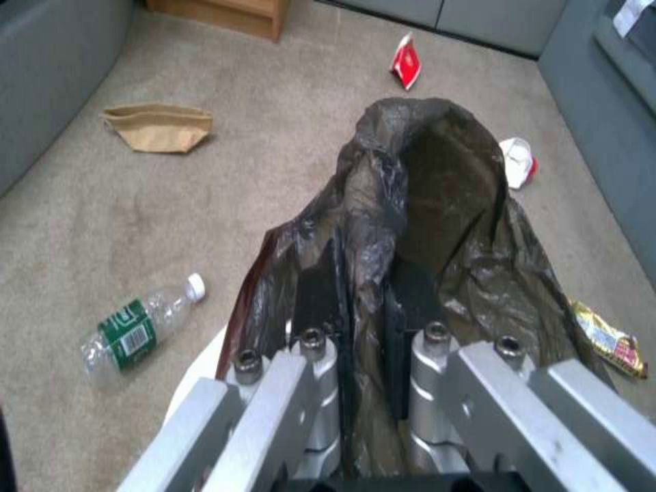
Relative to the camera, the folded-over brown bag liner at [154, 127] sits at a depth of 727 millimeters.
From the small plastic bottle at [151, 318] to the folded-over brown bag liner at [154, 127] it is 383 millimeters.
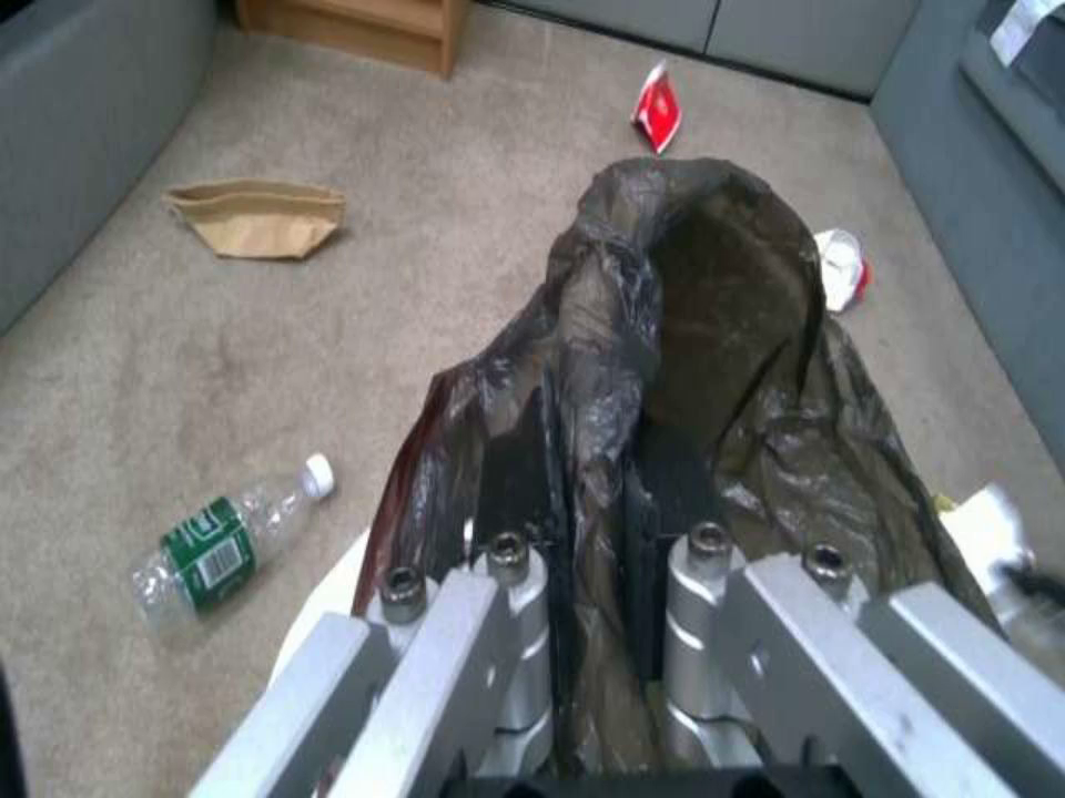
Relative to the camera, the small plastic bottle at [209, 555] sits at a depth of 461 millimeters.
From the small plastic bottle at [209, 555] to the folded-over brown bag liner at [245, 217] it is 407 millimeters.
